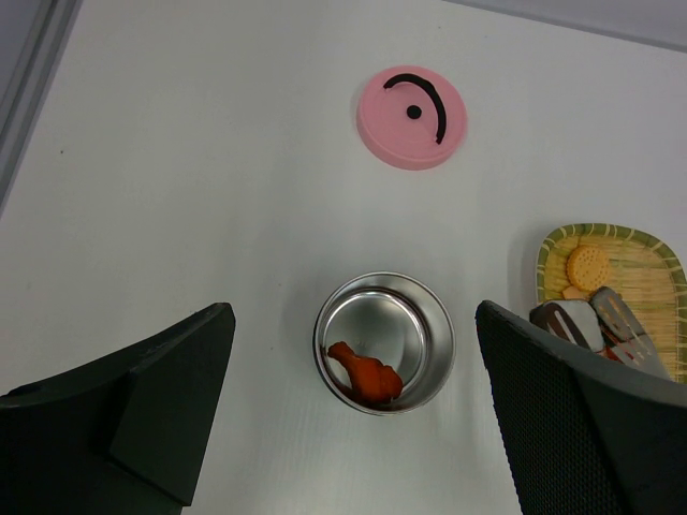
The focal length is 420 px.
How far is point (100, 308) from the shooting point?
380 millimetres

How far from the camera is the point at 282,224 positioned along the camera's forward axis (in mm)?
424

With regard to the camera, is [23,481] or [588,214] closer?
[23,481]

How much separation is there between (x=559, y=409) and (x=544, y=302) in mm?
344

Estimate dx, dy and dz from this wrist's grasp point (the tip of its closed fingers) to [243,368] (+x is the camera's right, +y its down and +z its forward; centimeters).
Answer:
(-9.8, 8.2, 23.3)

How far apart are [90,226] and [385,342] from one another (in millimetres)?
303

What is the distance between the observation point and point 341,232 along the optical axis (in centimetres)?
43.1

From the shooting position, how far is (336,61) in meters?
0.487

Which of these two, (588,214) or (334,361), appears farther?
(588,214)

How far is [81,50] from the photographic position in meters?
0.449

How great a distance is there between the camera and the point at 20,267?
380 millimetres

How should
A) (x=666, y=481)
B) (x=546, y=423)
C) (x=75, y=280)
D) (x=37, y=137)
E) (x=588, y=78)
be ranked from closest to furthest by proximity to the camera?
(x=666, y=481) → (x=546, y=423) → (x=75, y=280) → (x=37, y=137) → (x=588, y=78)

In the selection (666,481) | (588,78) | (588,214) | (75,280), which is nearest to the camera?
(666,481)

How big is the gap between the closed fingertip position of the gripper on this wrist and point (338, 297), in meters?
0.238

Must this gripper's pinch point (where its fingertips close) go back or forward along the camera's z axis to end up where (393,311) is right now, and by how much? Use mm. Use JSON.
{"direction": "forward", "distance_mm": 254}

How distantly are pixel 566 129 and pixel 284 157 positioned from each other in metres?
0.341

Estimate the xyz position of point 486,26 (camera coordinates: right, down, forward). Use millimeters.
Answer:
(177, -298, 534)

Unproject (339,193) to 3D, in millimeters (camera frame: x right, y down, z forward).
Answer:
(-10, -68, 442)

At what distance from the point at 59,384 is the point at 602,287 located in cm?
47.5

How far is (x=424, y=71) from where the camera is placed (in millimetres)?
479

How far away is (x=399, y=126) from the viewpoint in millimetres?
454

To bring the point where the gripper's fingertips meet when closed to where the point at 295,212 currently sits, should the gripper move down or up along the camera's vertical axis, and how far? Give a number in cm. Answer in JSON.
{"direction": "up", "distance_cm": 6.5}

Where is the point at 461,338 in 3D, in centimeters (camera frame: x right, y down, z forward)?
(11.2, 8.0, 41.8)

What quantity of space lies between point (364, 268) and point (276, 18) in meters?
0.319

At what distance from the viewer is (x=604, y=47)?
1.809ft

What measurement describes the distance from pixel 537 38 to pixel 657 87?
17.2 centimetres

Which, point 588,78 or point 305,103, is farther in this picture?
point 588,78
